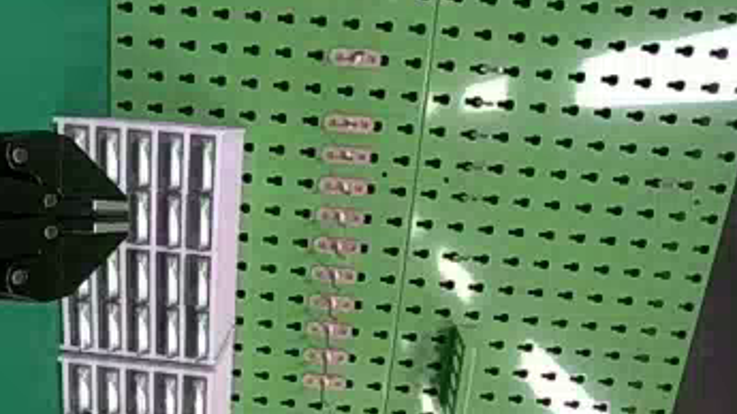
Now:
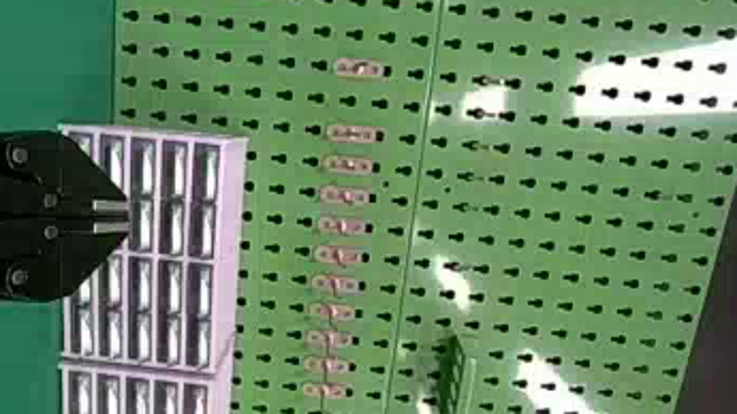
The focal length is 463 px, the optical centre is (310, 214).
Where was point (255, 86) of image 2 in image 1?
[251, 77]
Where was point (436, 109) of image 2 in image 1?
[434, 99]
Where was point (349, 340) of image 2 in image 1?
[348, 331]
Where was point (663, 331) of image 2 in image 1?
[664, 320]
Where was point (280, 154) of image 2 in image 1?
[278, 145]
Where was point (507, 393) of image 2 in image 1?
[507, 383]
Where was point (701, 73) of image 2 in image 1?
[703, 59]
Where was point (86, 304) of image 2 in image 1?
[85, 296]
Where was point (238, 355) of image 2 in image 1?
[238, 347]
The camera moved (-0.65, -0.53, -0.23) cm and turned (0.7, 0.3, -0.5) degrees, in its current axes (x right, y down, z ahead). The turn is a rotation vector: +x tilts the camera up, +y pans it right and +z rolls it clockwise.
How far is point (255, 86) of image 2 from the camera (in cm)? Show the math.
In image 1: (251, 77)
Lens distortion: small
Without the rotation = (251, 77) rotated by (-0.7, -0.3, 0.5) degrees = (250, 83)
Disparity in x = 250 - 255 = -5 px, too small to triangulate
Depth: about 71.9 cm
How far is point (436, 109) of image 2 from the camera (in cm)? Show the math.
In image 1: (434, 99)
Lens distortion: small
Without the rotation = (434, 99) rotated by (-0.7, -0.3, 0.5) degrees = (432, 106)
Disparity in x = 432 - 436 = -4 px, too small to triangulate
Depth: about 73.7 cm
